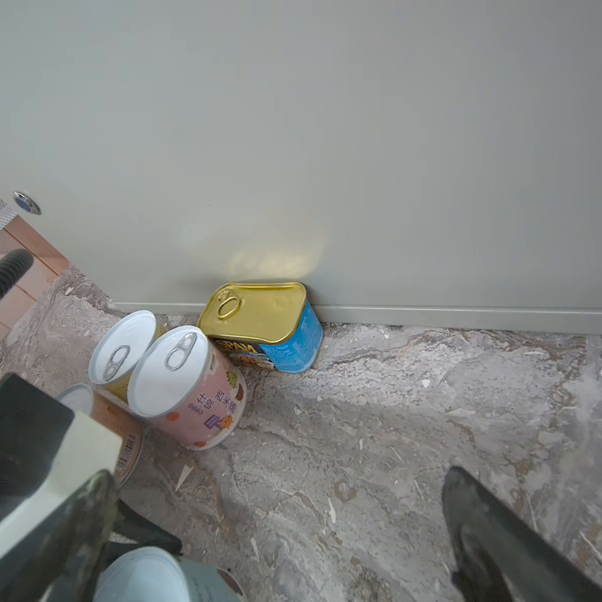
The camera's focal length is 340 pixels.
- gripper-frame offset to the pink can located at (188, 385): left: 2.4 in, down: 2.9 in, forward: 5.0 in
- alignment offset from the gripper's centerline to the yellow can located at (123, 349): left: 5.4 in, down: 3.7 in
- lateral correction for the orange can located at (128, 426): left
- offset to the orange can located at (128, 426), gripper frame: left: 5.1 in, down: 5.7 in, forward: 6.3 in
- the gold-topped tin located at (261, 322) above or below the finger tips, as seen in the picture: above
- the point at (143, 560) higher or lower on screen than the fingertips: lower
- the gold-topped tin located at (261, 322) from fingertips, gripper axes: left: 0.4 in, down: 2.0 in, forward: 6.5 in
